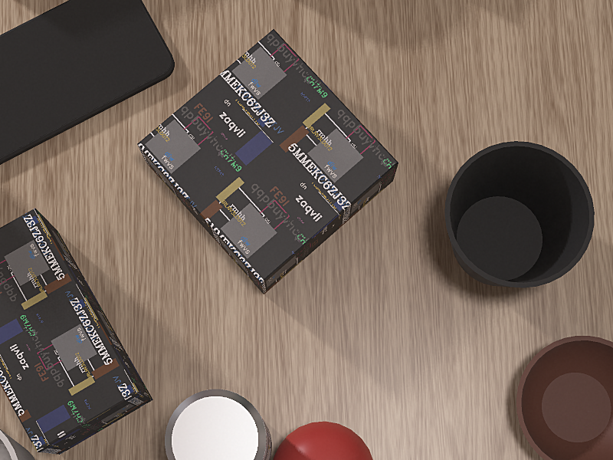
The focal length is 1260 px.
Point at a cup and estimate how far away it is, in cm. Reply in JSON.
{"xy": [519, 215], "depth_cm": 81.0}
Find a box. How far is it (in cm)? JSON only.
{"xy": [57, 343], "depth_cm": 72.4}
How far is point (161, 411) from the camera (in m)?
0.789
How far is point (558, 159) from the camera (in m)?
0.739
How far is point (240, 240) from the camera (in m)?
0.759
